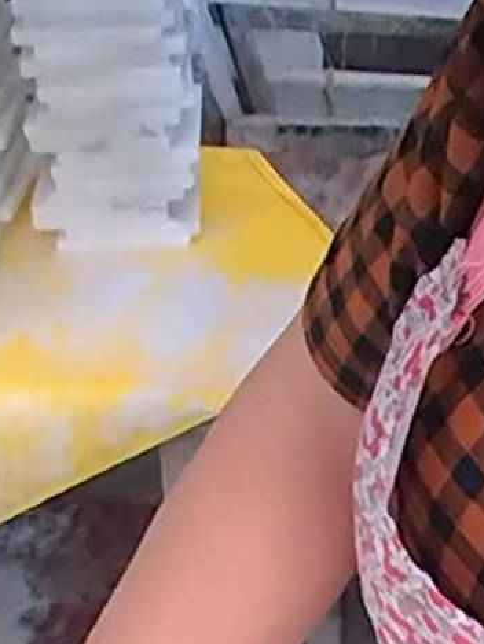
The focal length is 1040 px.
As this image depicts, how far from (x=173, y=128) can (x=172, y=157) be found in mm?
22

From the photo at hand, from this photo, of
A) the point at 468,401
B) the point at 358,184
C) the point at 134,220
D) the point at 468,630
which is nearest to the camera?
the point at 468,630

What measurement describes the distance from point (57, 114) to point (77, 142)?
2.4cm

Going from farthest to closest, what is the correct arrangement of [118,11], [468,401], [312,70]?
1. [312,70]
2. [118,11]
3. [468,401]

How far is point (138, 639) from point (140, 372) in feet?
1.097

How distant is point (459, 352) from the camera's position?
25.6cm

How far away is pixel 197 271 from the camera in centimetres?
76.9

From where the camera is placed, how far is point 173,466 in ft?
2.248

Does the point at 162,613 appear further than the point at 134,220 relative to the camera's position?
No

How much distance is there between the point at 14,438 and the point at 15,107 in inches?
10.59

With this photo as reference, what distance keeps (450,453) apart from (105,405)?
0.427m

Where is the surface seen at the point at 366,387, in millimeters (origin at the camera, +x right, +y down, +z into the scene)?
(39, 21, 331)

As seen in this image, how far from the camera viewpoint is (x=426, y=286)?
0.270 metres

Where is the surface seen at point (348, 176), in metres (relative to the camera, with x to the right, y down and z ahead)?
(0.087, -0.119, 0.855)

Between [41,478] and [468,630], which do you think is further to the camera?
[41,478]

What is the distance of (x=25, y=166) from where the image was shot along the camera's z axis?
828 millimetres

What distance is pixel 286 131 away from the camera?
4.413 feet

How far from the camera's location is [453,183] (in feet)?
0.869

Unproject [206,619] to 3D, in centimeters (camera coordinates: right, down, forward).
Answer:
(-1.2, 10.0, 35.0)

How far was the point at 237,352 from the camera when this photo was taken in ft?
2.251

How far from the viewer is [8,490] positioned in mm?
697

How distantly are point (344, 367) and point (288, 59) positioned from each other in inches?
56.73

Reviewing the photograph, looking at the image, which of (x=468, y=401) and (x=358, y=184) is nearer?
(x=468, y=401)
